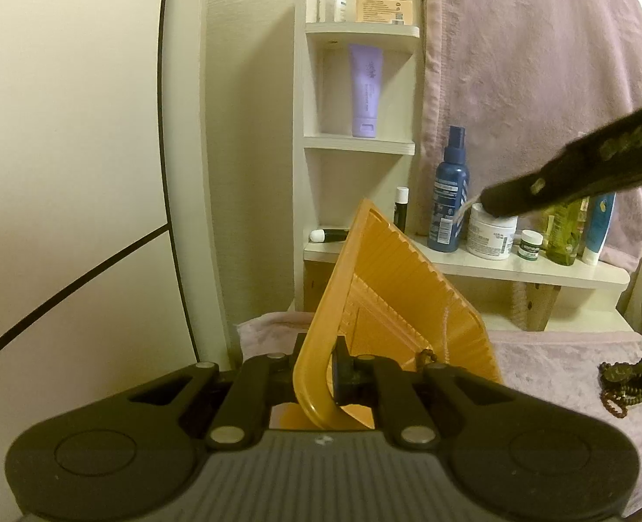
Input: What's the camera's distance to the white jar at (490, 237)?
Output: 13.5 inches
Input: Can you tell how far the surface at (372, 141) is from the camera?
Output: 12.0 inches
Input: What is the true 3D distance from the surface at (287, 118) to the lilac tube at (367, 90)?
Output: 5.1 inches
